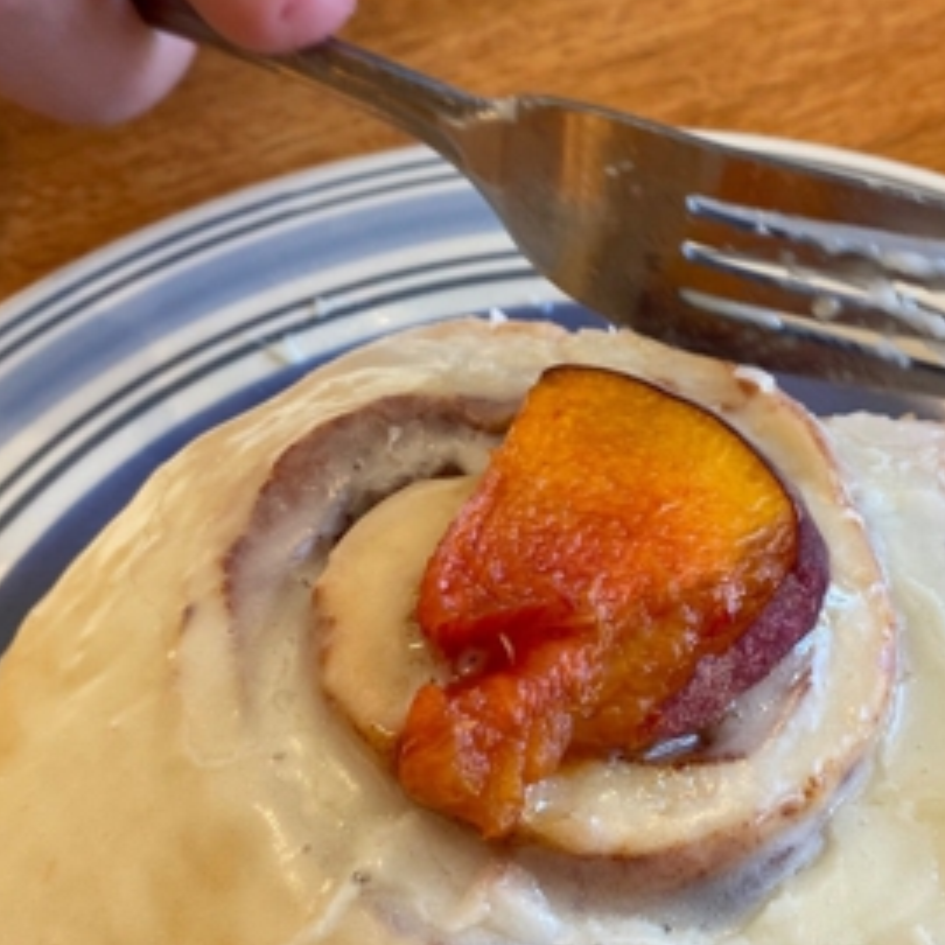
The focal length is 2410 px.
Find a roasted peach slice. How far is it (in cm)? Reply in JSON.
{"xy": [600, 593], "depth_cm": 24.8}
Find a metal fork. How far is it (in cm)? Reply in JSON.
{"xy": [719, 232], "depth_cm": 28.8}
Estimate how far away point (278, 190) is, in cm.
35.7
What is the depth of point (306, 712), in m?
0.26
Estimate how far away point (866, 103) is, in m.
0.38
